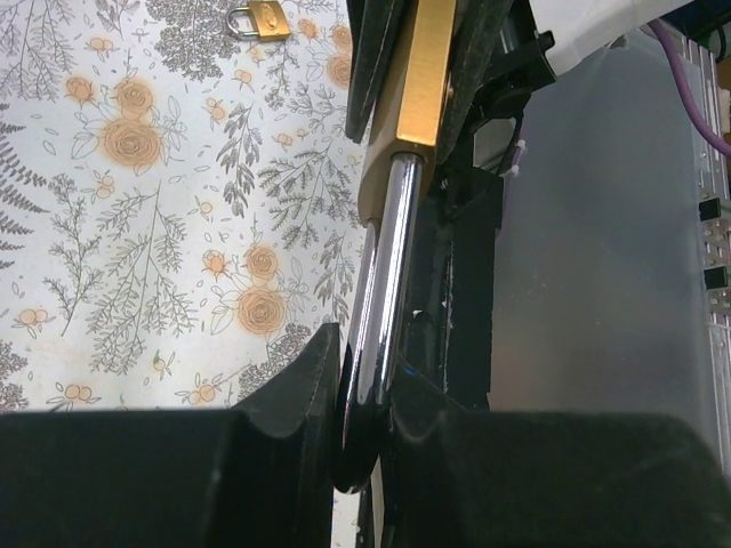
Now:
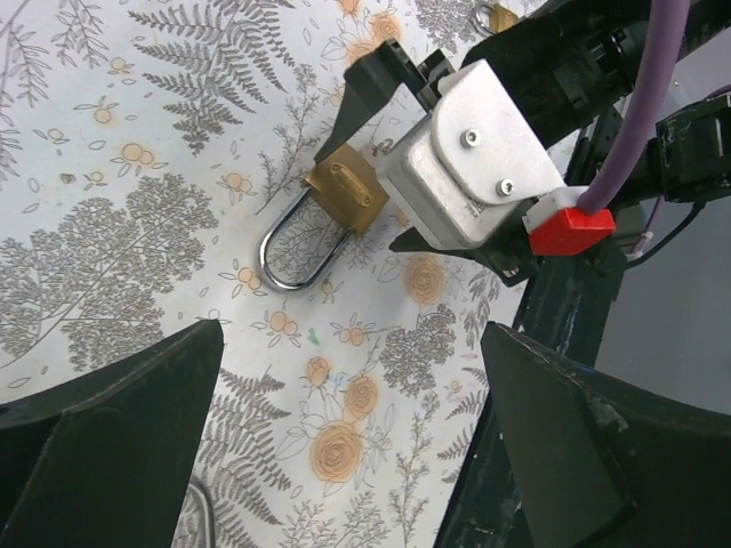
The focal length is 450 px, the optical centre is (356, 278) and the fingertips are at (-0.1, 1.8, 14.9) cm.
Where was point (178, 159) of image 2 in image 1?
out of view
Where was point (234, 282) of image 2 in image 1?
[64, 402]
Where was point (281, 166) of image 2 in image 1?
[70, 281]
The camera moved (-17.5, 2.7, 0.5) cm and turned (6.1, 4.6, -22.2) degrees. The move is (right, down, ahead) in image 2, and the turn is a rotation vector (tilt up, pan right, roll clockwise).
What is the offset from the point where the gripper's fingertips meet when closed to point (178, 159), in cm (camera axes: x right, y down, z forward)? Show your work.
In image 1: out of view, so can't triangulate
Depth by eye ≈ 26.9 cm
Right of the camera = (x - centre x) · depth / focal length = (178 - 356) · 26.9 / 450 = -10.6 cm
Down from the camera = (y - centre y) · depth / focal length = (159 - 278) · 26.9 / 450 = -7.1 cm
From the fingertips = (right, down, depth) - fingertips = (-10.6, -7.1, 26.9) - (-0.1, 1.8, 14.9) = (-10.5, -8.9, 12.0) cm
Would closing now pinch that exact spot? no
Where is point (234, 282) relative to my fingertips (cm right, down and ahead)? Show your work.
In image 1: (64, 402)
Lens distortion: small
Corrected for the turn = (64, 402) rotated by (-6.1, -4.6, 22.2) degrees = (-35, 324)
Parallax in x = -35 - 234 = -269 px
Pixels from centre = -35 - 356 = -391 px
Depth = (focal length · move right - pixels from centre · move ahead) / parallax = (450 · (-17.5) - (-391) · 0.5) / (-269) = (-7875 - (-195.5)) / (-269) = -7679.5 / (-269) = 28.5 cm
Right of the camera = (x - centre x) · depth / focal length = (234 - 356) · 28.5 / 450 = -7.7 cm
Down from the camera = (y - centre y) · depth / focal length = (282 - 278) · 28.5 / 450 = 0.3 cm
From the fingertips = (right, down, depth) - fingertips = (-7.7, 0.3, 28.5) - (-0.1, 1.8, 14.9) = (-7.6, -1.5, 13.6) cm
Would closing now pinch that exact spot? no
